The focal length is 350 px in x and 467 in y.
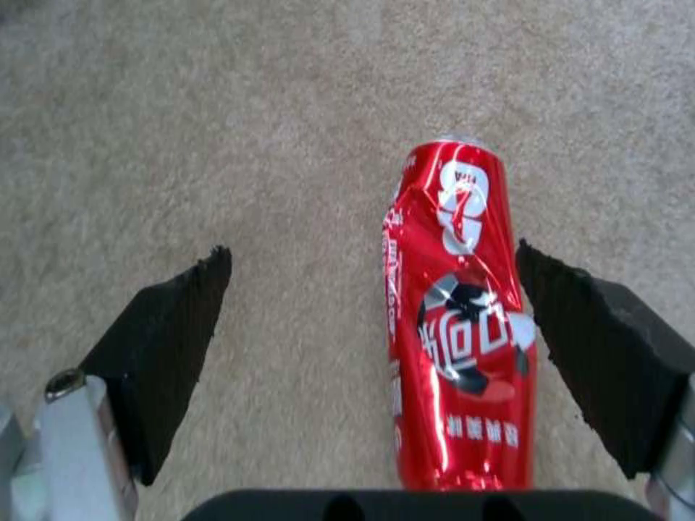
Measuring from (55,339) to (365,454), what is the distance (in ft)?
0.647

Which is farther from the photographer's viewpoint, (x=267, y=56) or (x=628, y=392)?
(x=267, y=56)

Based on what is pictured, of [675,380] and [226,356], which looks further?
[226,356]

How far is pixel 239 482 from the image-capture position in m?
0.184

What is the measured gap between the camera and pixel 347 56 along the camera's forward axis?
255mm

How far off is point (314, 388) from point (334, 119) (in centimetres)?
13.4

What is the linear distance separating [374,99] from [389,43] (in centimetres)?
3.9

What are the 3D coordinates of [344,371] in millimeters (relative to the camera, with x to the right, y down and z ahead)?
(-2, 47, 195)

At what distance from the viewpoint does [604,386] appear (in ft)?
0.286

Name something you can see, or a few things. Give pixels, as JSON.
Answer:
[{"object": "can", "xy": [460, 326]}]

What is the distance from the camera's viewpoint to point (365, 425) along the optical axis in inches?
7.33

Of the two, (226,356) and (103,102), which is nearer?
(226,356)

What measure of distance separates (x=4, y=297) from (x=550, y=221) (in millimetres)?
351

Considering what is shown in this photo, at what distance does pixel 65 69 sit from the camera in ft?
0.945

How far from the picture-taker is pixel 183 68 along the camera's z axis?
0.272m

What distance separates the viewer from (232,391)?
0.654 feet

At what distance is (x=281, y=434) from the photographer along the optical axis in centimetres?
18.9

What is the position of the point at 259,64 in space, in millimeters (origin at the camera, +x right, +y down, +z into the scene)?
(-67, -110, 263)
